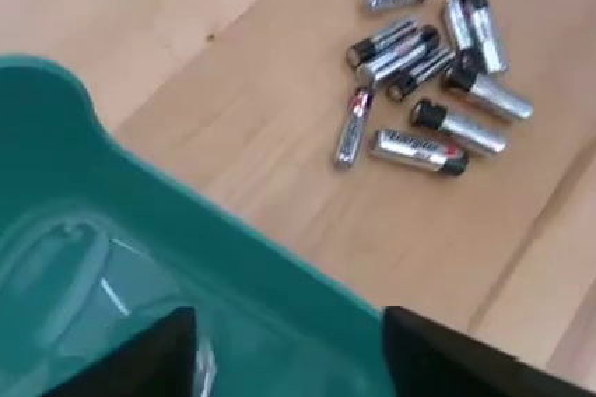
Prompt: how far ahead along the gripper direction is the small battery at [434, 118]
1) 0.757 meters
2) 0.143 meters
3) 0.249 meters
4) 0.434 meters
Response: 2) 0.143 meters

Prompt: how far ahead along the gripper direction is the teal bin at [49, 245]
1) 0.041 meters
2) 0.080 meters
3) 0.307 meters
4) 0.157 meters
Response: 2) 0.080 meters

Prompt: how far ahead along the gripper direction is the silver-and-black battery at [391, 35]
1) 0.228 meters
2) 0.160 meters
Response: 2) 0.160 meters

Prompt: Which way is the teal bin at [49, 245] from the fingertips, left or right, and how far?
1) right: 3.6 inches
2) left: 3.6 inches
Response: 2) left: 3.6 inches

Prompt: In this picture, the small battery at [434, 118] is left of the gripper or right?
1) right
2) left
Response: 1) right

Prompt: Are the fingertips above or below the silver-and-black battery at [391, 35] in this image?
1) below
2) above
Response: 1) below

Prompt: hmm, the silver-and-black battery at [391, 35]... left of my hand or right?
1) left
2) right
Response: 2) right

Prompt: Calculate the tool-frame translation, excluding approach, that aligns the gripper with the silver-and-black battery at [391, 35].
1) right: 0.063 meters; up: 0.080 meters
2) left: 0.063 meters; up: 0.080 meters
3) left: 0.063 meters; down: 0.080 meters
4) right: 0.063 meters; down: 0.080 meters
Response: 1) right: 0.063 meters; up: 0.080 meters

